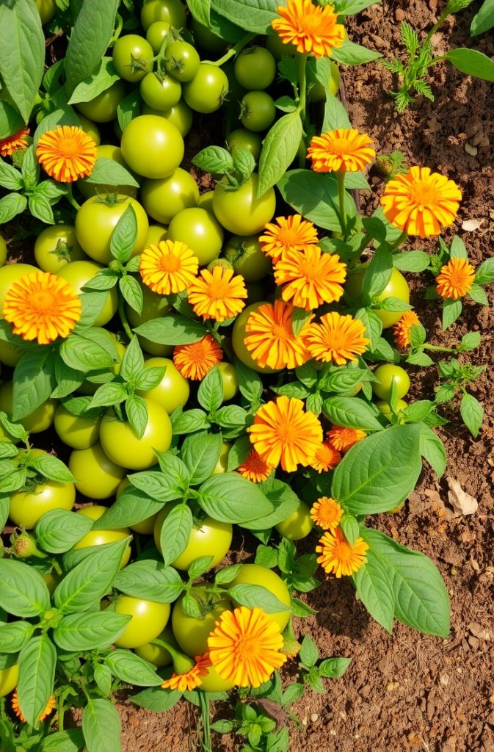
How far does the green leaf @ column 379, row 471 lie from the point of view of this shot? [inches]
25.1 inches.
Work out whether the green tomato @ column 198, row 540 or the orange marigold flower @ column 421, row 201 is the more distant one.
The green tomato.
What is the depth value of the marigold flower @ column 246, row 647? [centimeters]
Roughly 57.5 centimeters from the viewpoint.
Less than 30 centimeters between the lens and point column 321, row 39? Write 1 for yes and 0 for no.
0
